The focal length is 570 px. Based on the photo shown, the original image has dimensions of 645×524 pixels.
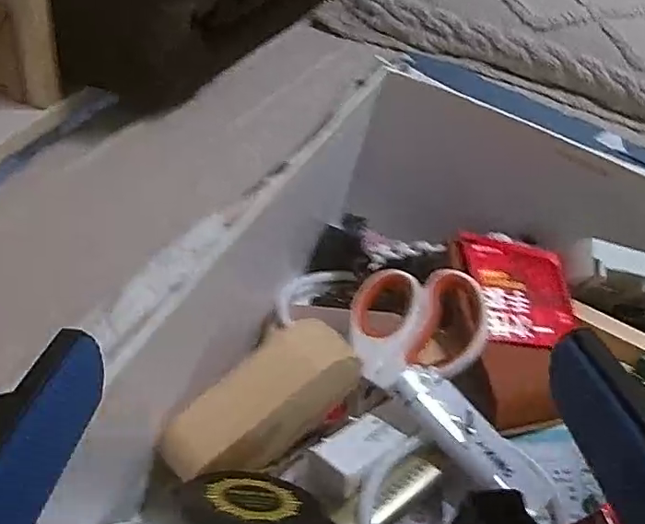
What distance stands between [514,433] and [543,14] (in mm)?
520

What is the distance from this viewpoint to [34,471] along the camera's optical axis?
84 millimetres

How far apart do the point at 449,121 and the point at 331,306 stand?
121 mm

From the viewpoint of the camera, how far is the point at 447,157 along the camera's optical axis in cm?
31.7

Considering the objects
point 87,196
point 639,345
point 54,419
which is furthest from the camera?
point 87,196

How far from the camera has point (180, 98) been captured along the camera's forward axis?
1.492 ft

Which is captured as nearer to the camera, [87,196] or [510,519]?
[510,519]

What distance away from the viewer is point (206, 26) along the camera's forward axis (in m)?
0.435

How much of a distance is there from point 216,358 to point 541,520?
0.145 m

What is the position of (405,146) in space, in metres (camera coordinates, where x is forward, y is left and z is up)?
(0.323, -0.049, 0.066)

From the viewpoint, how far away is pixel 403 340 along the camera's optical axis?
0.783 ft

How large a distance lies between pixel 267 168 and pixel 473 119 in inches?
6.91

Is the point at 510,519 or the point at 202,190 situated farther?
the point at 202,190

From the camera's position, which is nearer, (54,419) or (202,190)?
(54,419)

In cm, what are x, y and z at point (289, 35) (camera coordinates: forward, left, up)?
(59.8, 3.7, 25.2)

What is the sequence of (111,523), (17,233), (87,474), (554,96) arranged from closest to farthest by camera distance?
(87,474) → (111,523) → (17,233) → (554,96)

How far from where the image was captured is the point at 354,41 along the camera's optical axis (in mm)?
608

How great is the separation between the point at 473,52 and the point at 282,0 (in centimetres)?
22.5

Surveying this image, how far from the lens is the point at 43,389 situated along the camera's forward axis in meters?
0.089

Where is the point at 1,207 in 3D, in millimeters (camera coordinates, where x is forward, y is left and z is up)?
(355, 227, 32)

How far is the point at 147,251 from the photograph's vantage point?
34.5cm

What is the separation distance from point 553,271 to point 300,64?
1.208 feet

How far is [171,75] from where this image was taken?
0.417 meters
